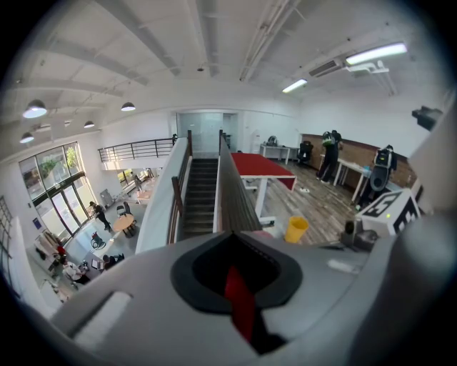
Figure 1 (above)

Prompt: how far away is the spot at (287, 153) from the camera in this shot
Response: 3.69 m

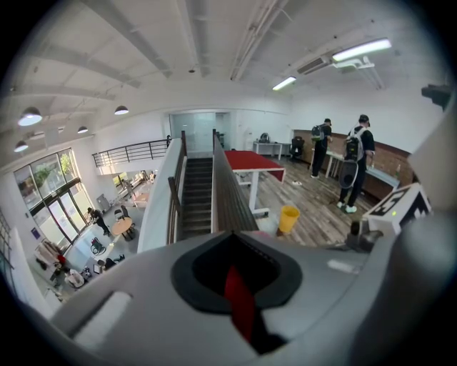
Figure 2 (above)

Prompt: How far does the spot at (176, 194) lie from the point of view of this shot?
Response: 2.75 m

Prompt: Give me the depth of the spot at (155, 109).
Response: 3.18 m

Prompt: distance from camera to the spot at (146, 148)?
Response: 3.64 m

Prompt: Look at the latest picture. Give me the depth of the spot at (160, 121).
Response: 3.41 m

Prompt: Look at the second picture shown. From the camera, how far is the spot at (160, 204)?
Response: 2.02 m

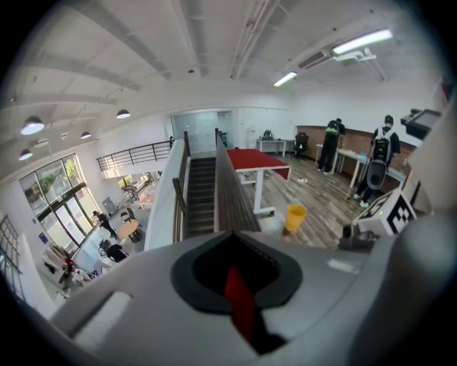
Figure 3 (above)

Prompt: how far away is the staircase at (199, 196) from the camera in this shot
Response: 3.32 m

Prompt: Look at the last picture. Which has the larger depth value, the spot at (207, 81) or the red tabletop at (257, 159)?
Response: The spot at (207, 81)

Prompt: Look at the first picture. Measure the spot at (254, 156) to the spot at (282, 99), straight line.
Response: 3.88 m

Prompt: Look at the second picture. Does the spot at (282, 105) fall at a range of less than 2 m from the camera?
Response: No

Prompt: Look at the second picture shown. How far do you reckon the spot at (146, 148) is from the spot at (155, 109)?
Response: 1.58 m

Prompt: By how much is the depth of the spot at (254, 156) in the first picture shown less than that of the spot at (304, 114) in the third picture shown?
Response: 1.72 m

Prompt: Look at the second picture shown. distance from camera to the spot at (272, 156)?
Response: 4.30 m

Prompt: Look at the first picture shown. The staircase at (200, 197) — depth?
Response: 3.23 m

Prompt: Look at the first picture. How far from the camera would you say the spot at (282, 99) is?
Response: 3.45 m

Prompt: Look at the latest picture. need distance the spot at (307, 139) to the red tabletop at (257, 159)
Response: 3.30 m

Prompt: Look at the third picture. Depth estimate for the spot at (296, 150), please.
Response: 3.51 m

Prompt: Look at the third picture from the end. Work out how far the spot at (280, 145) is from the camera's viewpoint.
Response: 3.85 m

